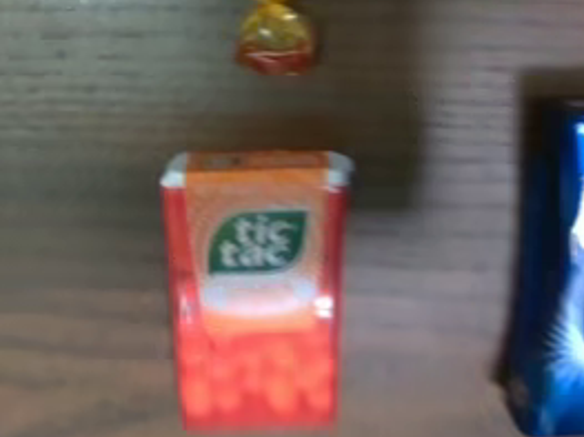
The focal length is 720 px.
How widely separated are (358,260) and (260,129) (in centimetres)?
3.8

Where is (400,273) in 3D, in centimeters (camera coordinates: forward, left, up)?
(17.0, -2.6, -1.3)

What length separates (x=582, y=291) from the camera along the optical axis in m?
0.14

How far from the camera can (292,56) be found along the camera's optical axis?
0.14 meters

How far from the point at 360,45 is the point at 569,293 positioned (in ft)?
0.22

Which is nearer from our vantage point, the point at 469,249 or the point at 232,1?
the point at 232,1

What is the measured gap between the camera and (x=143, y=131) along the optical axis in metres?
0.15

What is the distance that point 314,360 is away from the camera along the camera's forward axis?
15.8 cm

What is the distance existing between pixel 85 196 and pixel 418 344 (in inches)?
3.38

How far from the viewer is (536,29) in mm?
151

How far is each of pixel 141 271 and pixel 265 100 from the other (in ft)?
0.16

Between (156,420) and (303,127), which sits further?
(156,420)

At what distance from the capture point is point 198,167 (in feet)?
0.48

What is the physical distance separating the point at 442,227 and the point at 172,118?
0.216 feet

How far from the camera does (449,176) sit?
16.2cm

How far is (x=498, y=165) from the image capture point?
0.530 ft

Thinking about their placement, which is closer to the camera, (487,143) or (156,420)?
(487,143)

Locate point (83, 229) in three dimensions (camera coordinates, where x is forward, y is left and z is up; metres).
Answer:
(0.161, 0.046, -0.002)

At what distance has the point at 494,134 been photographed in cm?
15.9

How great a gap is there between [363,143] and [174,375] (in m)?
0.07

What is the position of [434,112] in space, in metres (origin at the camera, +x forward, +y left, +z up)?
(0.156, -0.031, 0.023)
